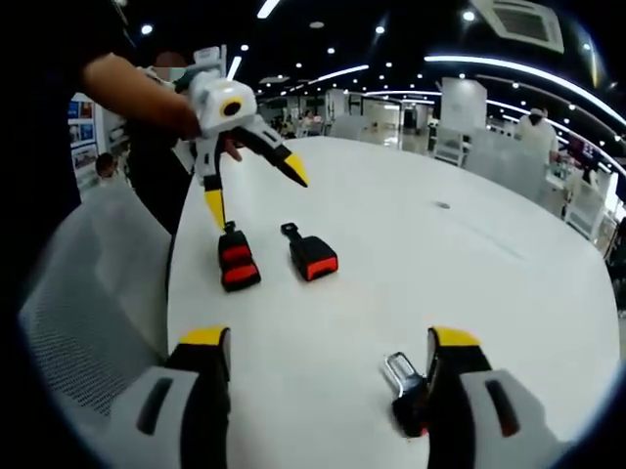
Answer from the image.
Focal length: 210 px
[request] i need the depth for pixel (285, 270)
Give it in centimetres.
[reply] 29 cm
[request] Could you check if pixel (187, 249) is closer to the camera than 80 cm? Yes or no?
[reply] Yes
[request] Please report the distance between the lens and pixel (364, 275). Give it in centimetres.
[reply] 28 cm
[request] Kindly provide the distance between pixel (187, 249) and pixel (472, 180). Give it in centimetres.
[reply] 103 cm
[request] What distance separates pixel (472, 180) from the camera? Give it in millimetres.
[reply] 698 mm
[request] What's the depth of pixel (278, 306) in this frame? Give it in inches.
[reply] 9 in
